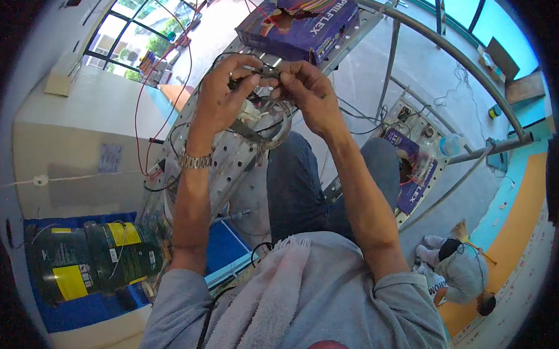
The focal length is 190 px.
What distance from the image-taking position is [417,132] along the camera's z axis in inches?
25.08

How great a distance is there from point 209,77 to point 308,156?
15.63 inches

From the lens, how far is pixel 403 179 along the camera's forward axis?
0.62 m

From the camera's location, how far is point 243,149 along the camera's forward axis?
483 mm

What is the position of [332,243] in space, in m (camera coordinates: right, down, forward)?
(0.116, 0.149, 0.373)

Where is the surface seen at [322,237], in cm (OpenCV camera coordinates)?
(9.7, 14.2, 39.7)

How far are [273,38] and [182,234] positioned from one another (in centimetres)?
48.9

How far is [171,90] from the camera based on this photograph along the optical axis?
2279mm

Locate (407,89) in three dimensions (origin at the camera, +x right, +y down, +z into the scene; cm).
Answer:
(61.7, -41.2, 66.5)

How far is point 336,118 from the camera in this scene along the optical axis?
0.901ft

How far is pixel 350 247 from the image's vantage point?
0.36m

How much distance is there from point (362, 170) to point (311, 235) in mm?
194

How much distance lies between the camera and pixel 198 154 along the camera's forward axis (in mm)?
284

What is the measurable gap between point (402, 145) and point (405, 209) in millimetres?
254

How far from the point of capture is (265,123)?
18.36 inches

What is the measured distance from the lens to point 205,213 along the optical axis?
0.33m
